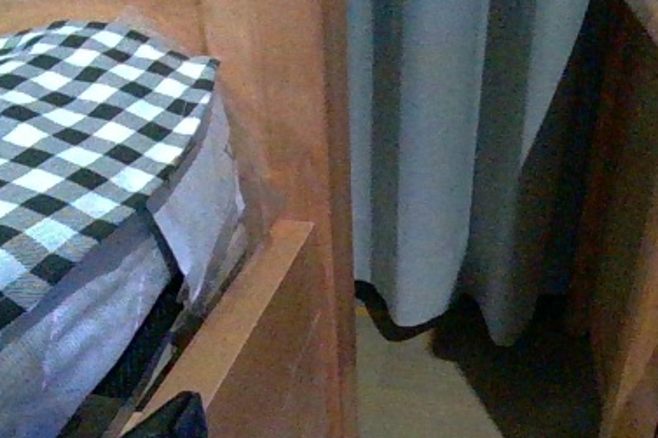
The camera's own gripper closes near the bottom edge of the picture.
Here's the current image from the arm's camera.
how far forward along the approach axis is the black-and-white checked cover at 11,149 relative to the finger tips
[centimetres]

16.4 centimetres

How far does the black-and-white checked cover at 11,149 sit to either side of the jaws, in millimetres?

156 millimetres to the left

